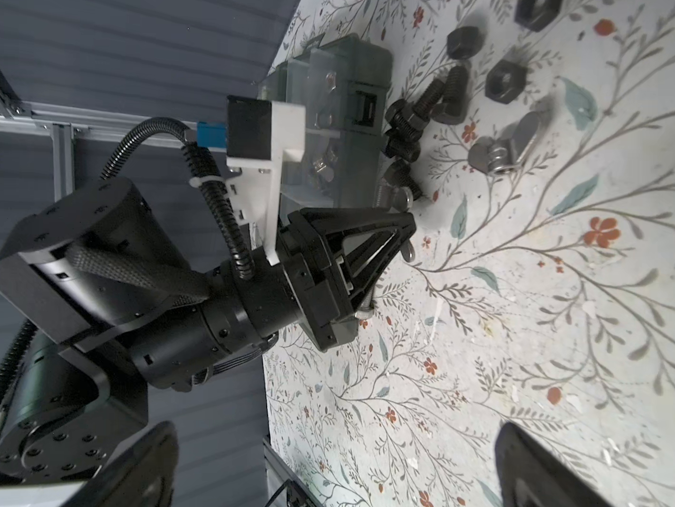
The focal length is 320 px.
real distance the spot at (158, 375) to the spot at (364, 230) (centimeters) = 15.9
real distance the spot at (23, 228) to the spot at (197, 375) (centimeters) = 12.3
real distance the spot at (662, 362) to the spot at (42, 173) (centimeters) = 95.9
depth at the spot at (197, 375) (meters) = 0.217
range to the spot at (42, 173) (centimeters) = 67.5
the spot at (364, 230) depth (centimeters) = 22.5
